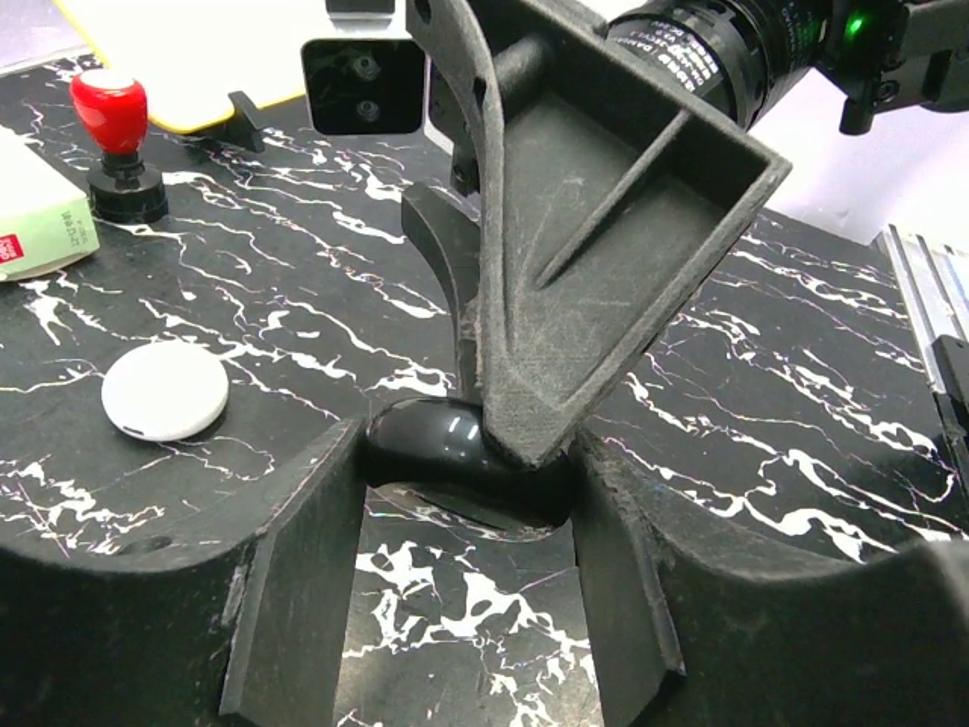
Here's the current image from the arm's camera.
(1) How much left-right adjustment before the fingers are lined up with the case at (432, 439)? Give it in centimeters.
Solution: left 0.6 cm
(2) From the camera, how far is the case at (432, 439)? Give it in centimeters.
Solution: 11.4 cm
